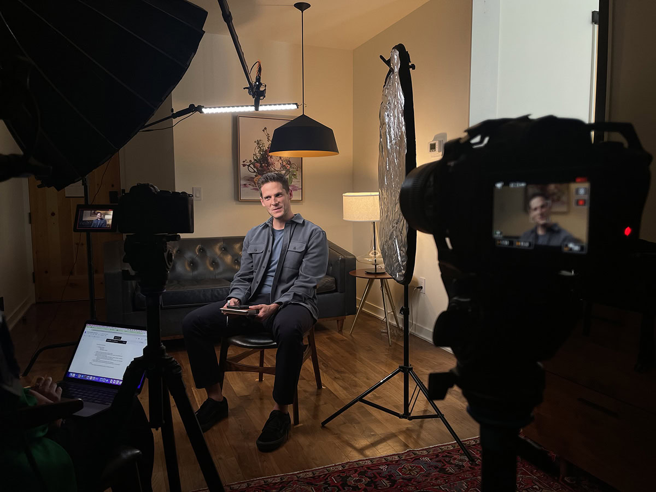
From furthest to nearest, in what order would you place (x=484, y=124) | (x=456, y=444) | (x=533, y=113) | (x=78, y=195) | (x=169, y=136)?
1. (x=78, y=195)
2. (x=169, y=136)
3. (x=533, y=113)
4. (x=456, y=444)
5. (x=484, y=124)

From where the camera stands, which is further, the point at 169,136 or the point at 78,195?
the point at 78,195

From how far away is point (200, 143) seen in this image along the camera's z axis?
4.16 m

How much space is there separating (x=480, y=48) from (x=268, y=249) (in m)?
1.88

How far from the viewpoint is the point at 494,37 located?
2.86 meters

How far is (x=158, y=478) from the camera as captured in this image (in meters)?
1.70

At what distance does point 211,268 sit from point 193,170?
3.07ft

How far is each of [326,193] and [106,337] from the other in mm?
3088

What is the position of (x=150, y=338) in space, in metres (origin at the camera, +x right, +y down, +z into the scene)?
(-0.41, 0.21, 1.07)

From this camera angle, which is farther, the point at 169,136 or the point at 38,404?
the point at 169,136

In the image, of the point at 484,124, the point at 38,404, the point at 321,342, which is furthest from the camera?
the point at 321,342

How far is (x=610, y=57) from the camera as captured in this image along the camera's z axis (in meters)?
1.57

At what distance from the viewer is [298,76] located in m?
4.44

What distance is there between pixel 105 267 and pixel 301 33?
8.64 ft

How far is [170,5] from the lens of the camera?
84cm

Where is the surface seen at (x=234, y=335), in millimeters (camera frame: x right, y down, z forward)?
(-459, 437, 2256)

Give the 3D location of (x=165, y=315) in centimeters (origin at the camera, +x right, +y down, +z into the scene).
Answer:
(-114, 49, 326)

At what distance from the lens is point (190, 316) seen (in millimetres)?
2232

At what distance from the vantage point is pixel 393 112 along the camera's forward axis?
5.85 feet

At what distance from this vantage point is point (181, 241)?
3.88 metres

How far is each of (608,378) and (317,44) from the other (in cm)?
397

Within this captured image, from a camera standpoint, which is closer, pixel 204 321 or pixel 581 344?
pixel 581 344

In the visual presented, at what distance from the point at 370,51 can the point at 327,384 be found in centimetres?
312
